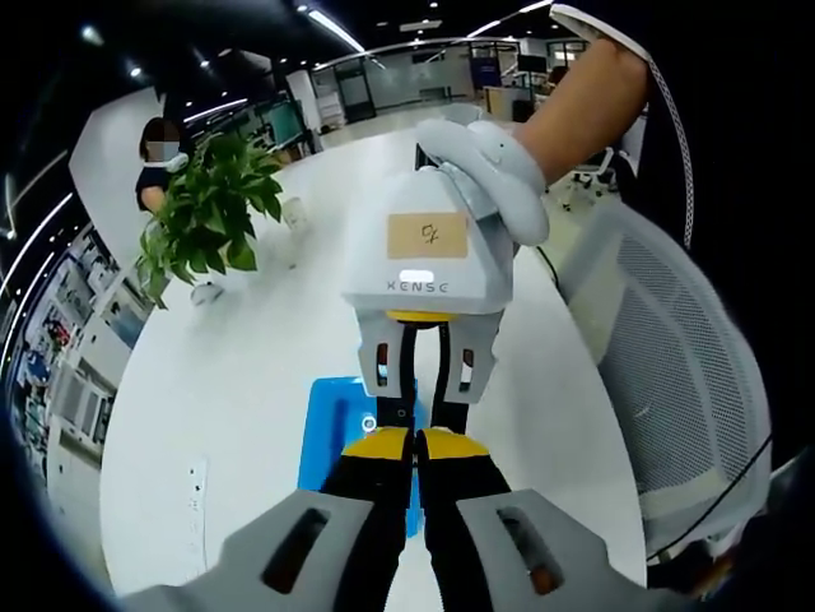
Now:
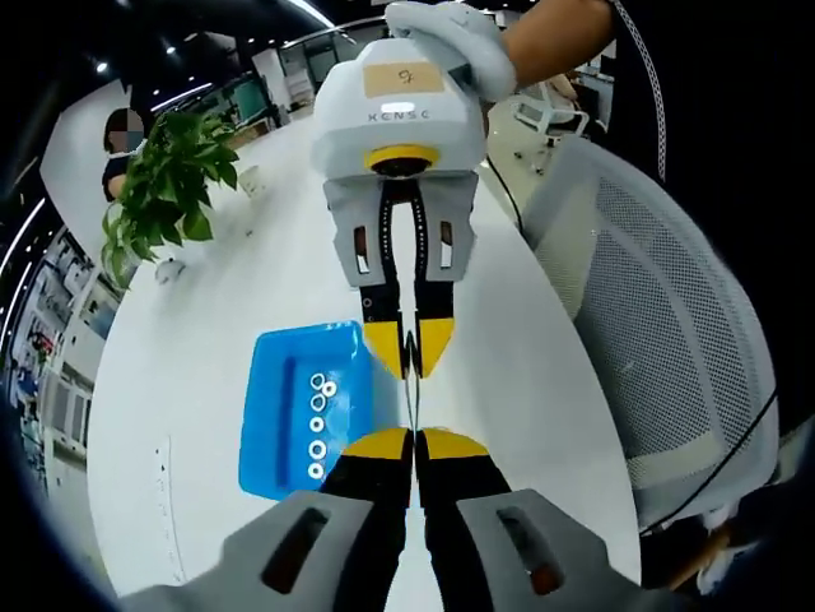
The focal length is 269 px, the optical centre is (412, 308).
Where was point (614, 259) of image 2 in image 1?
[637, 314]
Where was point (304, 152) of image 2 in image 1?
[343, 186]
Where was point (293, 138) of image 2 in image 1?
[329, 168]
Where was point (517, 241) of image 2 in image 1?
[551, 300]
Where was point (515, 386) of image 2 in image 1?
[546, 430]
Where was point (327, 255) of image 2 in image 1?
hidden
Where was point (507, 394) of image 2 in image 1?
[540, 437]
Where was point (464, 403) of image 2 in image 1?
[502, 444]
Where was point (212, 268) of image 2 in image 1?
[251, 297]
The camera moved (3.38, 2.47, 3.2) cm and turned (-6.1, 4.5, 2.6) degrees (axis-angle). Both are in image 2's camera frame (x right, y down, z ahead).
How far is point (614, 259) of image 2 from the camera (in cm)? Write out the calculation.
In image 1: (637, 314)
Lens distortion: too large to triangulate
Estimated depth ≈ 24.6 cm
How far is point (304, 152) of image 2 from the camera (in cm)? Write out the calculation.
In image 1: (343, 186)
Lens distortion: too large to triangulate
Estimated depth ≈ 72.3 cm
